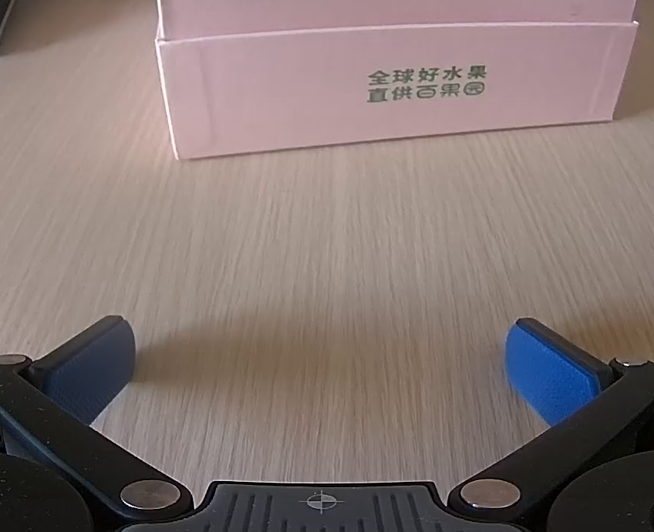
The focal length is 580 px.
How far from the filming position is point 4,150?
21.6 centimetres

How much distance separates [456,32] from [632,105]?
0.122 m

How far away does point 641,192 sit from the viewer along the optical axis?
0.671 feet

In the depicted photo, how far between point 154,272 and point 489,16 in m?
0.145

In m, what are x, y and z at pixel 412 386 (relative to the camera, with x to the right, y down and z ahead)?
(0.022, 0.032, 0.149)

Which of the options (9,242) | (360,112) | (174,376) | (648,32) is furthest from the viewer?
(648,32)

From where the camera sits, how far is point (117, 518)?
6.1 cm

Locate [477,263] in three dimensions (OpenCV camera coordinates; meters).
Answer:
(0.047, 0.000, 0.180)

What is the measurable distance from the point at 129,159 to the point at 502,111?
0.489 feet

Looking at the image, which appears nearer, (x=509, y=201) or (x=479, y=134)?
(x=509, y=201)

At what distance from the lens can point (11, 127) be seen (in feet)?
0.745

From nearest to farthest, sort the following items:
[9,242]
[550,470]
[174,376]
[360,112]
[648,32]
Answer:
1. [550,470]
2. [174,376]
3. [9,242]
4. [360,112]
5. [648,32]

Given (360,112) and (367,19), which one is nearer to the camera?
(367,19)

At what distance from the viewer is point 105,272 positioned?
0.568 feet

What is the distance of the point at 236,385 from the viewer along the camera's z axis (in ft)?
0.486

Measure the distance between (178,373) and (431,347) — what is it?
0.069 m

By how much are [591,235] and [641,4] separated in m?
0.288

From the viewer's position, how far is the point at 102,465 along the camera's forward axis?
0.068m

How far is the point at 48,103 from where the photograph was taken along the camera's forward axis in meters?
0.242

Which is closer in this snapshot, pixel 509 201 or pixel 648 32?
pixel 509 201

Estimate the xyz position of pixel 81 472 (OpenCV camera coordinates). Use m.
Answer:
(-0.031, 0.027, 0.066)

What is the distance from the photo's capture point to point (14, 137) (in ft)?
0.730

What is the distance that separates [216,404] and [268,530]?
0.089 m
